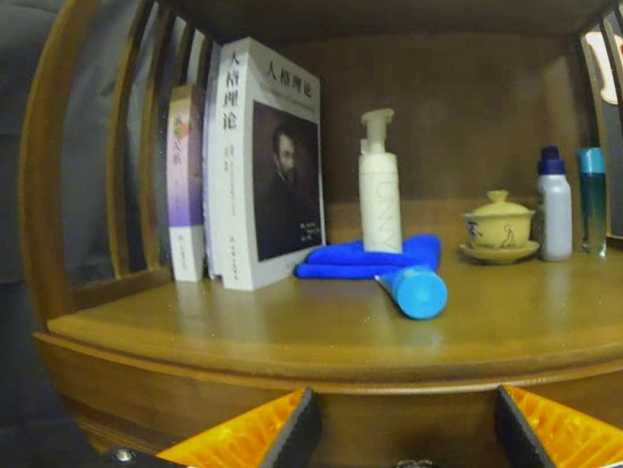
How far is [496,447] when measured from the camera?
0.426 ft

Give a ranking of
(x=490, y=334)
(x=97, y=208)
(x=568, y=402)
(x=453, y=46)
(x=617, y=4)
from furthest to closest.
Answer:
(x=97, y=208), (x=453, y=46), (x=617, y=4), (x=490, y=334), (x=568, y=402)

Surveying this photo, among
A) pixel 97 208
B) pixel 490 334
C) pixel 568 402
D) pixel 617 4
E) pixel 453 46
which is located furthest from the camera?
pixel 97 208

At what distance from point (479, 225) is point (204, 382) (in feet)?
1.02

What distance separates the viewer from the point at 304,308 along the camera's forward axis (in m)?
0.26

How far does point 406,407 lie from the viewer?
14.2 centimetres

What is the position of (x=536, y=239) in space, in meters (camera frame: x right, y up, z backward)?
(0.246, -0.007, -0.359)

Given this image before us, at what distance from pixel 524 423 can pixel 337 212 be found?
43.4cm

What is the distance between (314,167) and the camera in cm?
45.3

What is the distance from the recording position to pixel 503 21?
38.7 cm

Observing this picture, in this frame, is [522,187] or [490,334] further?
[522,187]

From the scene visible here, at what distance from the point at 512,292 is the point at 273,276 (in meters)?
0.22

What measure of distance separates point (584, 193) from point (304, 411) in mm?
405

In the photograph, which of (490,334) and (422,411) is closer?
(422,411)

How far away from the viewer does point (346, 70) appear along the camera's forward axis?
49.4cm

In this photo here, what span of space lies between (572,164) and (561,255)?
7.97 inches

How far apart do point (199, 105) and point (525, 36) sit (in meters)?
0.47

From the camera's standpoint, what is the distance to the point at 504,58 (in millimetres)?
432

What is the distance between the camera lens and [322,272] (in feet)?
1.18

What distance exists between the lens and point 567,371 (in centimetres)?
12.4

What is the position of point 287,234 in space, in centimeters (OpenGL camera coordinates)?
(-2.6, 0.0, -39.1)

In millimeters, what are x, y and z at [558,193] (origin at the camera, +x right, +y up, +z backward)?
(252, 49, -324)
